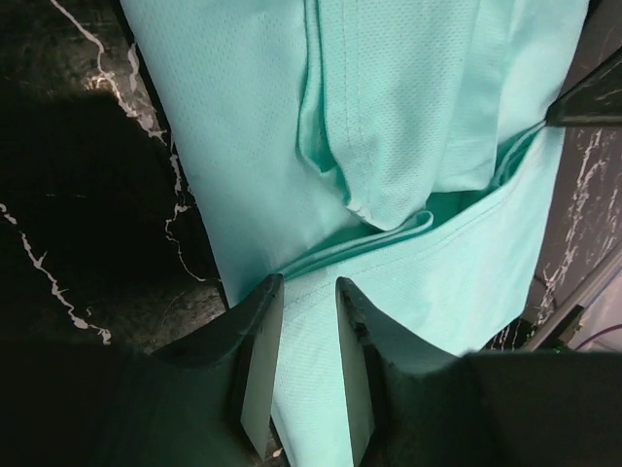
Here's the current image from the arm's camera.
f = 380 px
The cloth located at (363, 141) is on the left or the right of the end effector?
right
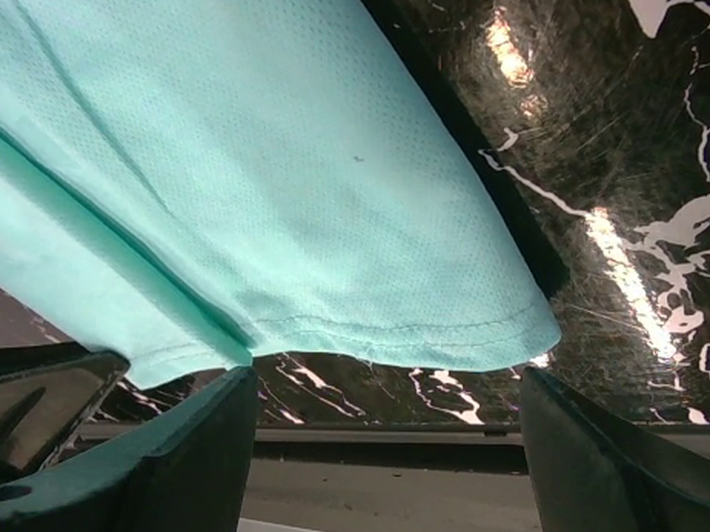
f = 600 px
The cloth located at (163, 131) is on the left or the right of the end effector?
left
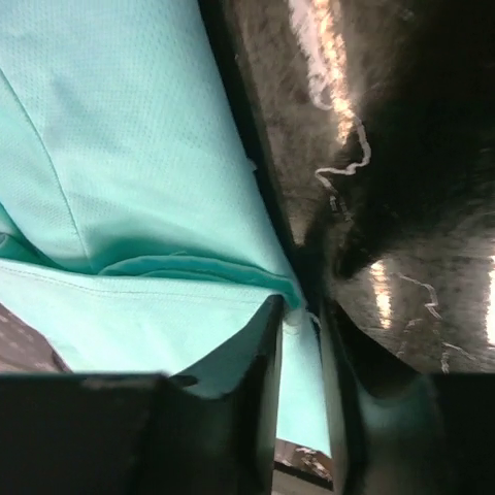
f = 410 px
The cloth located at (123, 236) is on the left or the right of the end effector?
left
